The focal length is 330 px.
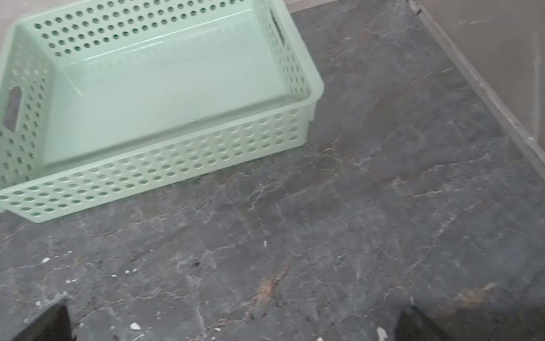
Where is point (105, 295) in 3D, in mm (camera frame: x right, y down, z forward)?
(-158, 109, 306)

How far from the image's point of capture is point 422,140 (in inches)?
13.97

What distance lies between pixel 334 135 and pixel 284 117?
0.084 m

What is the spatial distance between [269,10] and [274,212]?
21.7 cm

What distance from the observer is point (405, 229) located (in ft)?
1.042

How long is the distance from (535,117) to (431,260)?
21.2 centimetres

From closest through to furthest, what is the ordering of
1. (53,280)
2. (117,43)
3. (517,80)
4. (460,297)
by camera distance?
(460,297) → (53,280) → (517,80) → (117,43)

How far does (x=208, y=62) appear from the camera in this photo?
419mm

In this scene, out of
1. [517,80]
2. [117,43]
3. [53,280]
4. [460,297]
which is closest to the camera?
[460,297]

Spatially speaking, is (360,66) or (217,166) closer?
(217,166)

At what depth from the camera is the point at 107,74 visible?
42.5cm

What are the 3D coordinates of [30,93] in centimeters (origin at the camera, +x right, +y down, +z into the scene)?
(-30.5, -9.0, 37.3)

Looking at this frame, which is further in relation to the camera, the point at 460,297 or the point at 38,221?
the point at 38,221

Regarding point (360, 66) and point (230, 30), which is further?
point (230, 30)

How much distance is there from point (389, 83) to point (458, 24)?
0.153m

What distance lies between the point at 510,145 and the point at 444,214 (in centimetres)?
10.0

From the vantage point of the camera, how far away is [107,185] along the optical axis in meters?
0.313

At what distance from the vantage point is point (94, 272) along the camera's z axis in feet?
1.036

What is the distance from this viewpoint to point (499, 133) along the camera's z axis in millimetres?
353

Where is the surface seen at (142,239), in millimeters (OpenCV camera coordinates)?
(-133, 64, 327)

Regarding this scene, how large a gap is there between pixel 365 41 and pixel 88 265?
0.399 meters

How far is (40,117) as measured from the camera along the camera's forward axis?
15.05 inches

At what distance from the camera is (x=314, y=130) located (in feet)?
1.208
